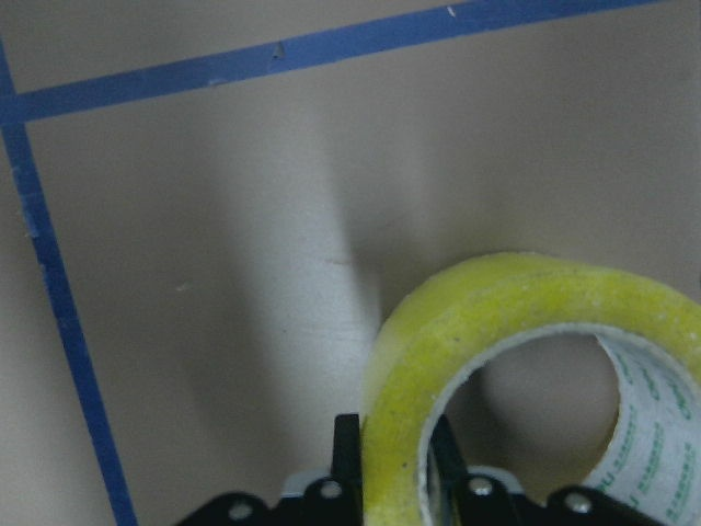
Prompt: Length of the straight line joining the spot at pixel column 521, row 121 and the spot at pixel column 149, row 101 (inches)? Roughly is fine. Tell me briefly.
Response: I'd say 5 in.

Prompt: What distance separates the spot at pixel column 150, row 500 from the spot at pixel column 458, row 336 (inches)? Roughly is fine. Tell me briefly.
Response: approx 6 in

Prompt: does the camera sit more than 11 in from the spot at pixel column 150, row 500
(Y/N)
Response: N

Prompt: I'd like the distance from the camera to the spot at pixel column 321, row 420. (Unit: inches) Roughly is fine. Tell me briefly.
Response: Estimated at 8 in.

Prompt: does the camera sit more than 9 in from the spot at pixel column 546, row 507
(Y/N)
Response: N

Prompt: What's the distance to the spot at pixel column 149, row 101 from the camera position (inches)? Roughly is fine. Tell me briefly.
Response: Somewhere near 7 in.

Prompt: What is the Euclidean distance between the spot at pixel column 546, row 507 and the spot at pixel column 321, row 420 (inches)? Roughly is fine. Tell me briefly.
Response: roughly 4 in

